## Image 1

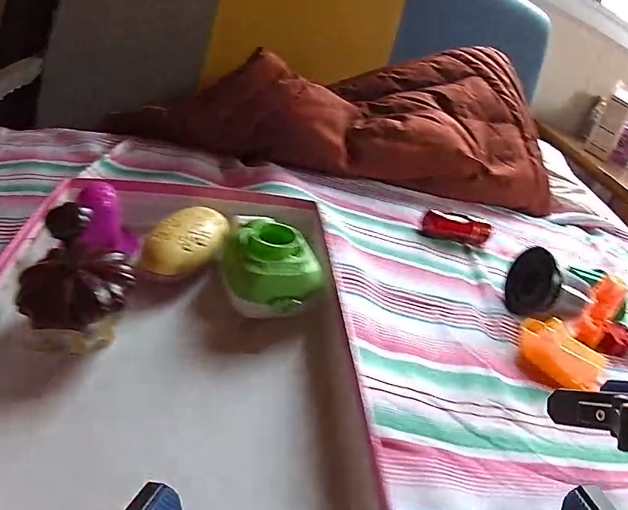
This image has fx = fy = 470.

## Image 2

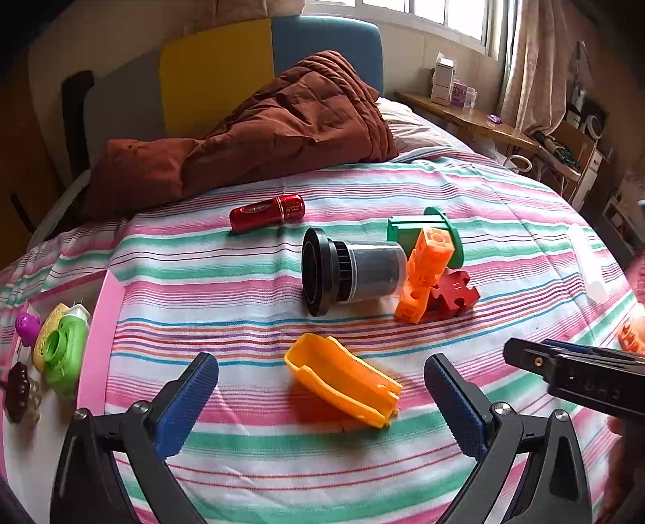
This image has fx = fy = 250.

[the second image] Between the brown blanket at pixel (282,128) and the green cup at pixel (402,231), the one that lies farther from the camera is the brown blanket.
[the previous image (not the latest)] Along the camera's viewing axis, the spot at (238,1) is 86.4 cm out.
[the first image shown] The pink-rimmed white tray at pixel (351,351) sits 20.8 cm from the camera.
